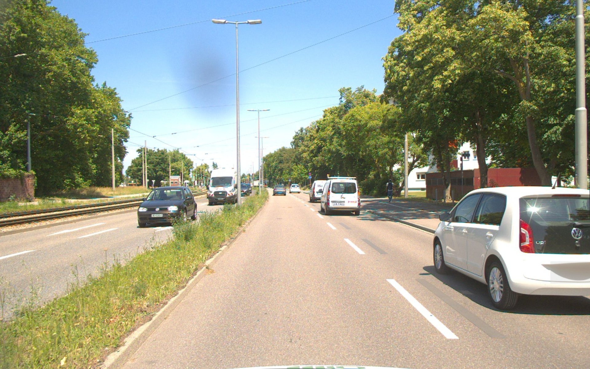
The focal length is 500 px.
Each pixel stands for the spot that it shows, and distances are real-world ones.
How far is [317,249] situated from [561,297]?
6.97 metres

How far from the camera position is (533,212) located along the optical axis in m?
5.63

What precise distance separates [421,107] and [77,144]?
36495 millimetres

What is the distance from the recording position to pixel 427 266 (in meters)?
9.41

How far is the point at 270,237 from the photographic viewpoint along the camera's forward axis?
47.2ft

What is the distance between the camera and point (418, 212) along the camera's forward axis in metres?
24.0

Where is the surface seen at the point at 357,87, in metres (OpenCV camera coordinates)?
(7.67, -11.94, 66.25)

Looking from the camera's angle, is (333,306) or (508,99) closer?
(333,306)

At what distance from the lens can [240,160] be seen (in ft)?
76.7

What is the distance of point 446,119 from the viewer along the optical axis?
87.9 ft

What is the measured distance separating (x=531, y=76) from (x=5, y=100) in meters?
39.6

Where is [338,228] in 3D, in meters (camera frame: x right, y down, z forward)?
(1.35, 1.56, 17.27)

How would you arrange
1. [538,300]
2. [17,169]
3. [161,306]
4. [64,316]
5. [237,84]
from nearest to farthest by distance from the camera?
[64,316] → [538,300] → [161,306] → [237,84] → [17,169]

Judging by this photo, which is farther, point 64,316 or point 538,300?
point 538,300

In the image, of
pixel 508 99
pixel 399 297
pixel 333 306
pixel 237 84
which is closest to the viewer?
pixel 333 306

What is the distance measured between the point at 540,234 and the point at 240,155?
61.6 ft

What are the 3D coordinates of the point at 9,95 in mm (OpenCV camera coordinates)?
(-23696, -6731, 40560)

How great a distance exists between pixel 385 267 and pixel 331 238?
4969mm

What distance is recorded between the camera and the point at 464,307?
6366 millimetres

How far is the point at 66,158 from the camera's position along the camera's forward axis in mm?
58380

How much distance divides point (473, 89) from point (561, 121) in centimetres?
552

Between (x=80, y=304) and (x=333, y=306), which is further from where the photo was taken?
(x=333, y=306)

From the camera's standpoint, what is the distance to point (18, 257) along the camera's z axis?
11.2 metres
